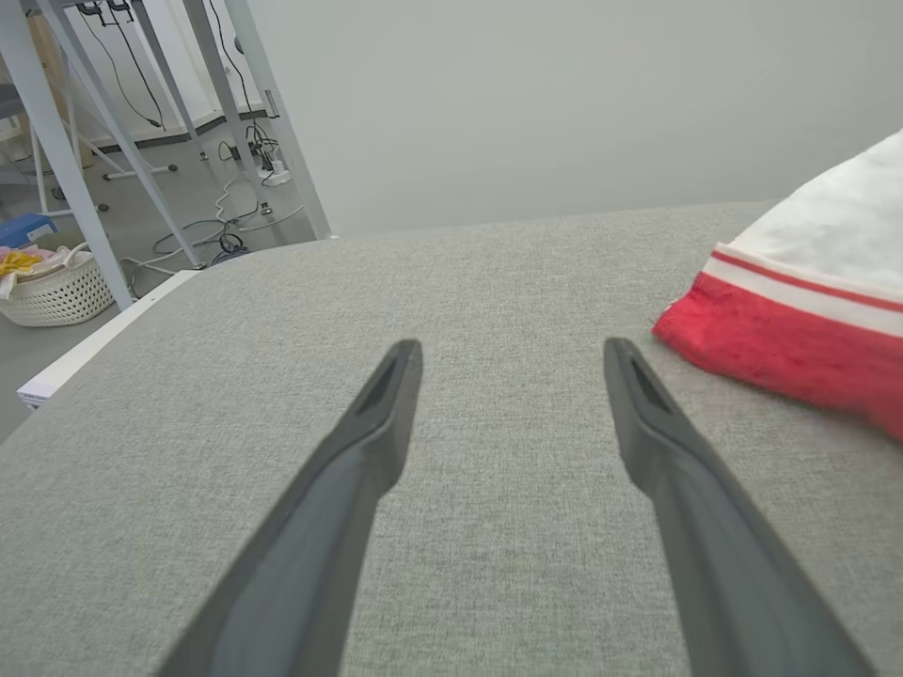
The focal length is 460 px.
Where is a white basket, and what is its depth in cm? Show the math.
Position in the image: (61, 297)
Opposite edges: (39, 274), (65, 324)
Size in pixels = √((65 - 39)² + (324 - 274)²) = 56 px
Actual size ≈ 13.0 cm
Distance from the camera = focal length × actual size / size in pixels = 460 × 13.0 / 56 = 106.8 cm
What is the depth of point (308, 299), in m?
0.335
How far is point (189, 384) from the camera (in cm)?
27.8
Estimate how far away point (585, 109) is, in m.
0.561
